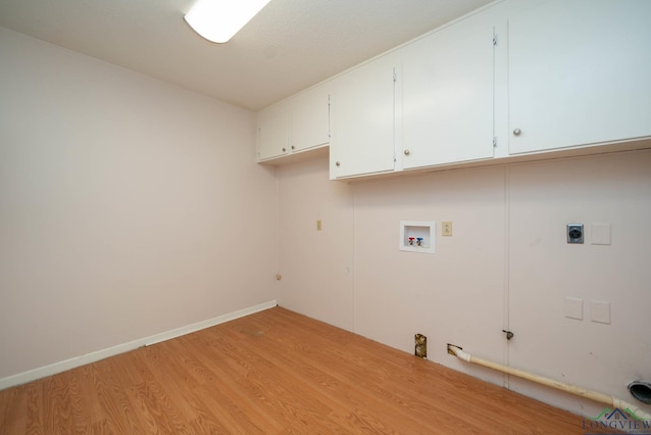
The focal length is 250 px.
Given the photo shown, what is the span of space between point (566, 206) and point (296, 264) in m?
2.50

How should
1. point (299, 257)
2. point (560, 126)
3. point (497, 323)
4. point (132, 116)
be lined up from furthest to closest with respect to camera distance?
1. point (299, 257)
2. point (132, 116)
3. point (497, 323)
4. point (560, 126)

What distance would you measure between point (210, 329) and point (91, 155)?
1.92 metres

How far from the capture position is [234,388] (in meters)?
1.74

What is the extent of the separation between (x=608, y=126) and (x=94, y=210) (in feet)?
11.1

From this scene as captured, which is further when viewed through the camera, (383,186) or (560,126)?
(383,186)

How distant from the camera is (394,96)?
6.35 feet

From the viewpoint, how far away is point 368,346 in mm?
2276

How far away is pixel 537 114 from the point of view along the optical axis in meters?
1.40

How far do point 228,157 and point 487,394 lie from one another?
3.10m

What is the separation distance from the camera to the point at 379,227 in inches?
92.8

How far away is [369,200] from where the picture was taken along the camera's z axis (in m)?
2.43

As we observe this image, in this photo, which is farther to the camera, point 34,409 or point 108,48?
point 108,48

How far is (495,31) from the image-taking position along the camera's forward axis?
1.52 metres

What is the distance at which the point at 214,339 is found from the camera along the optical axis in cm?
242

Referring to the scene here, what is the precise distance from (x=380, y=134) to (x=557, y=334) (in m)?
1.76

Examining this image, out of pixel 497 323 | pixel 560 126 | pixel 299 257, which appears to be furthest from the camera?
pixel 299 257

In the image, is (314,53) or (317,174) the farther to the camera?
(317,174)

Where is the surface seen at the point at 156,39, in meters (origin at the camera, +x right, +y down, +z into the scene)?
(-1.23, -1.30, 1.83)

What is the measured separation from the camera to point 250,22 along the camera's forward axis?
167cm

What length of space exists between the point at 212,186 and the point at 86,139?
105cm

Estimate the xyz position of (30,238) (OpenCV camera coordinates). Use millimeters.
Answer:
(-2134, 151, 1816)

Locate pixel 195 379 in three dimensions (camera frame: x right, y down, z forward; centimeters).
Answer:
(-95, 118, 184)
